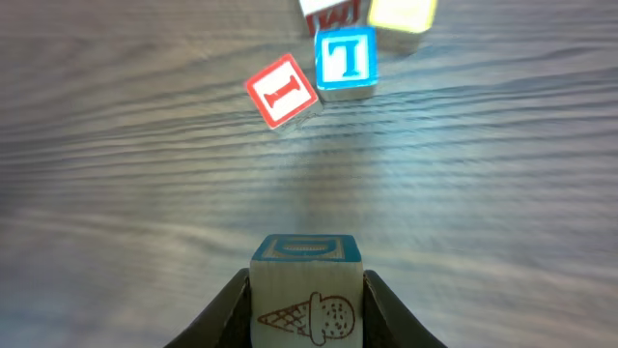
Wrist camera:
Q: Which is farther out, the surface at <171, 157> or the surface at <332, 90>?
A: the surface at <171, 157>
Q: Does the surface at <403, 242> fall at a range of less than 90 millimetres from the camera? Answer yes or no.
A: no
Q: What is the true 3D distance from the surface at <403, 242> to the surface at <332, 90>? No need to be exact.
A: 97 millimetres
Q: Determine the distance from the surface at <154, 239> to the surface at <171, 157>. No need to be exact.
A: 56 millimetres
